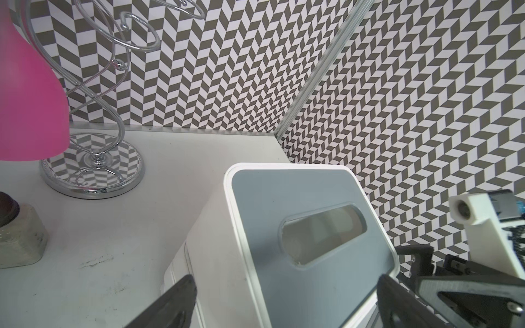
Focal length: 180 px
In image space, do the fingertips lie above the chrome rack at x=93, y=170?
no
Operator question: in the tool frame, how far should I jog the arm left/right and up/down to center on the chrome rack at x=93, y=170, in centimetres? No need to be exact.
36 cm left, 7 cm down
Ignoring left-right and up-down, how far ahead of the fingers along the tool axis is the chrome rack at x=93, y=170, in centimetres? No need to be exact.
~26 cm
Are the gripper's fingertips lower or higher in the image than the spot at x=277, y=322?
higher
